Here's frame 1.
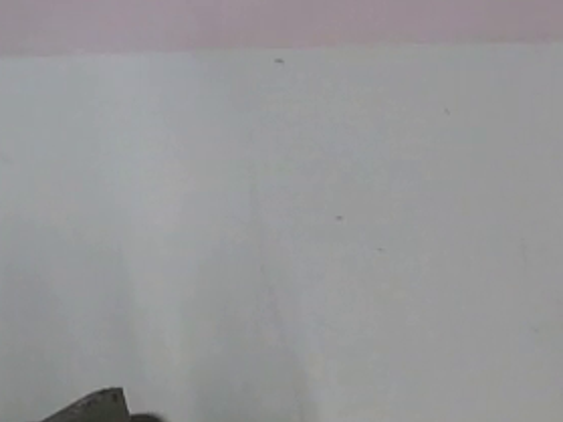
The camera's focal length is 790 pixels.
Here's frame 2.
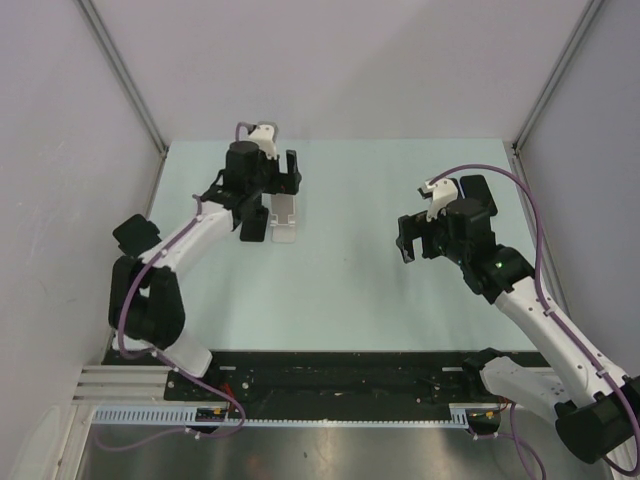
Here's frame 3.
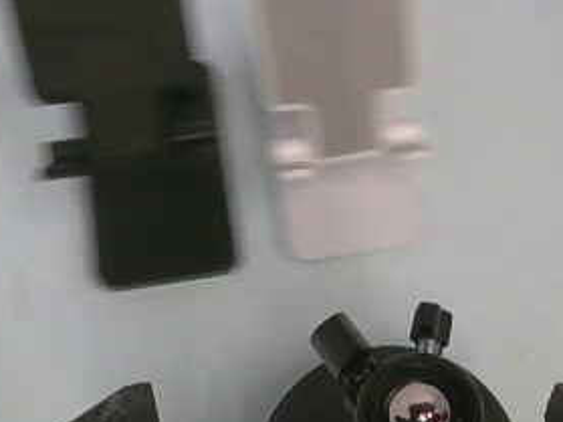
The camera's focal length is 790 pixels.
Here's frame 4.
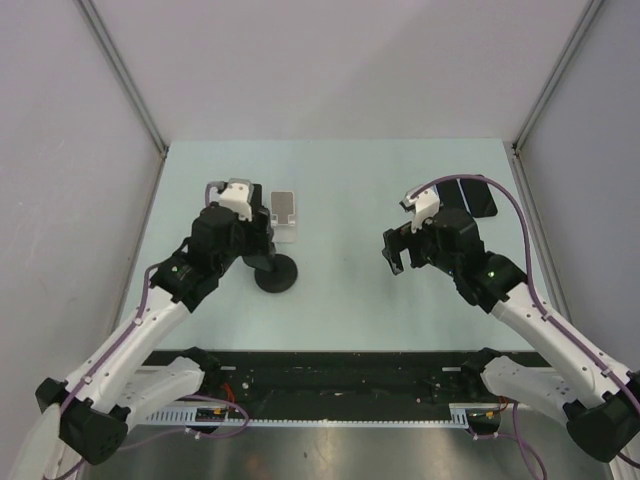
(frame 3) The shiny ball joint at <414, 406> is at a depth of 22.6cm.
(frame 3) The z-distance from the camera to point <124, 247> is 38.7cm.
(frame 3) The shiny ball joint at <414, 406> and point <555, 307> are 17.4cm apart.
